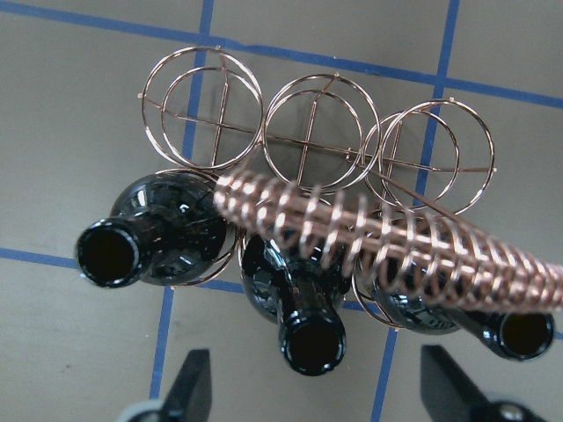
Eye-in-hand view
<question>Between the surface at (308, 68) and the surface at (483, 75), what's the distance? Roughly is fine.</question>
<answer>That's roughly 0.18 m.</answer>
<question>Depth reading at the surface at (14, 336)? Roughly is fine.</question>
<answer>Roughly 0.42 m.</answer>
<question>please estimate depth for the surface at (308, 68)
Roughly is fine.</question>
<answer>About 0.40 m from the camera.</answer>
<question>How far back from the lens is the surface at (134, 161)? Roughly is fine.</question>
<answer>0.40 m, roughly.</answer>
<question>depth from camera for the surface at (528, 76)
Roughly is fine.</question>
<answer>About 0.41 m from the camera.</answer>
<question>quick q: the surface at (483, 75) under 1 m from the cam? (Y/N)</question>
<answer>Y</answer>
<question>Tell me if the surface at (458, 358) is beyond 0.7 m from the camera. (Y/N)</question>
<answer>N</answer>
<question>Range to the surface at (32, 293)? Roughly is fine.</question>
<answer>Close to 0.41 m.</answer>
